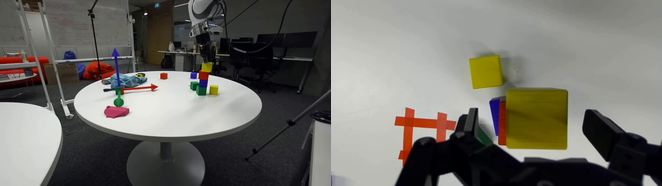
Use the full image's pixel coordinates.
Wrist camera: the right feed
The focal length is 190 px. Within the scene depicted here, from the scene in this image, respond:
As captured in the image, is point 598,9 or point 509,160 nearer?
point 509,160

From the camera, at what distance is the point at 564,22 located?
34.6 cm

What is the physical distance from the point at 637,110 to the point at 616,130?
11.24 inches

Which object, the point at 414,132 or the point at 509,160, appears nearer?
the point at 509,160

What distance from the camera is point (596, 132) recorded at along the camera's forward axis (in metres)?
0.144

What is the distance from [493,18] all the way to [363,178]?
40.1cm

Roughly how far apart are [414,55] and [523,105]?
281 millimetres

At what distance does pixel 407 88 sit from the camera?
1.194 ft

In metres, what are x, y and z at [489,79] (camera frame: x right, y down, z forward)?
(-0.011, -0.022, 0.308)

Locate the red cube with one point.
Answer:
(502, 125)

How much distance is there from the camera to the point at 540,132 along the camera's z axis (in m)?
0.159

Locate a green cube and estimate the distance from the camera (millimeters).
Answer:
(484, 137), 346 millimeters

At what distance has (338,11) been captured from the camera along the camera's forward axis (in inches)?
14.18

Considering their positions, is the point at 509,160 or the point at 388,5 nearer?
the point at 509,160

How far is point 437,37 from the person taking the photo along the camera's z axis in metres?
0.356

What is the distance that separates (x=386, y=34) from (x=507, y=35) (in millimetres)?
227

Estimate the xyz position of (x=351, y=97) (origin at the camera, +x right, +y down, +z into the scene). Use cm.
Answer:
(-28.2, 0.9, 37.0)

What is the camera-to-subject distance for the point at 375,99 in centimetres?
36.8

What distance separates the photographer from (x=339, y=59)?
366 millimetres

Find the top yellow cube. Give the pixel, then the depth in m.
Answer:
(537,119), 0.158 m
